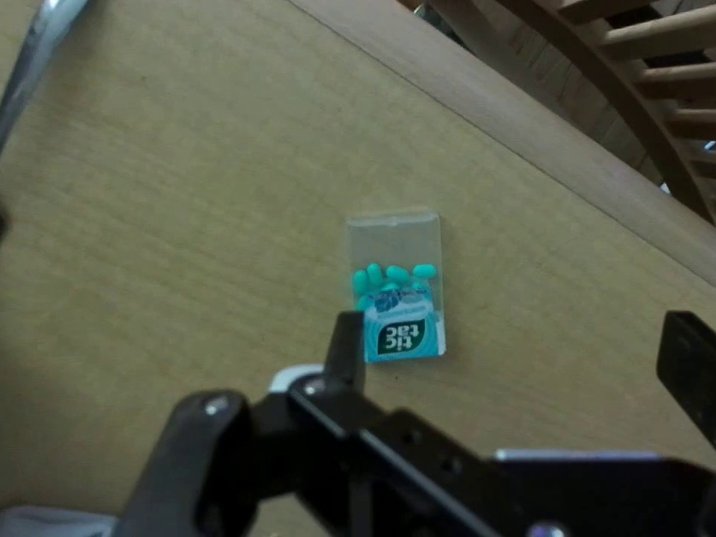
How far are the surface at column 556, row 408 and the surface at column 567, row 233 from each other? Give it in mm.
Approximately 105mm.
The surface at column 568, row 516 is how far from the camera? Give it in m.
Approximately 0.074m.
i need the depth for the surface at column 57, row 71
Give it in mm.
Approximately 240mm.
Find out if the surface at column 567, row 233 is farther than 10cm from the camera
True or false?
True.
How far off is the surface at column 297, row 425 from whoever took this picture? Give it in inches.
Approximately 4.4in.
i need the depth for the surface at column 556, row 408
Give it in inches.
Approximately 12.0in.
